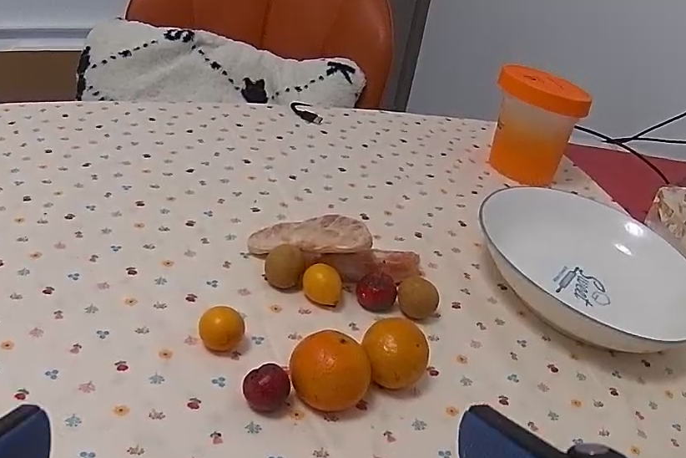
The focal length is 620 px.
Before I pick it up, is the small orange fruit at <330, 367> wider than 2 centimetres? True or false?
true
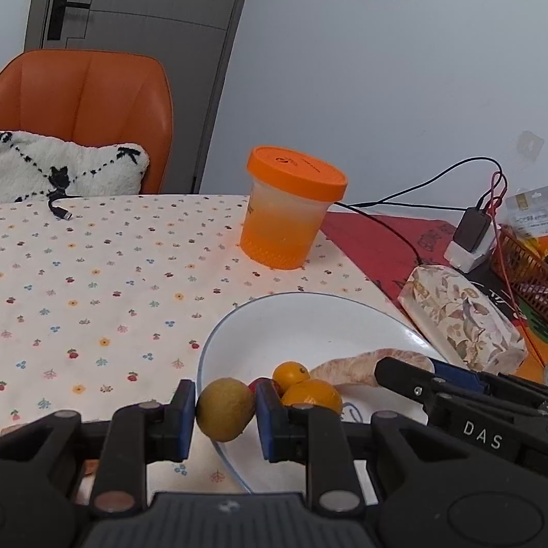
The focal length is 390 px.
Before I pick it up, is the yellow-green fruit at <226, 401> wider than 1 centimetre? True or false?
true
